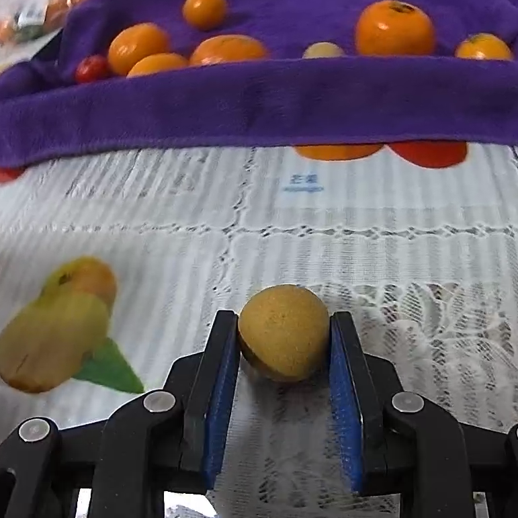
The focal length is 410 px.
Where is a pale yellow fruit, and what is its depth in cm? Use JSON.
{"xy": [284, 320], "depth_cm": 10.7}
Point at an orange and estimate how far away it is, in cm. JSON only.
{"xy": [389, 26], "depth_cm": 18.9}
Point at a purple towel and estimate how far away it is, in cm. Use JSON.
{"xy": [292, 2], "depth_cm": 30.3}
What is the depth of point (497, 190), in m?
0.157
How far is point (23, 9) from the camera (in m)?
0.354
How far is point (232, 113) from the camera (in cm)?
18.5
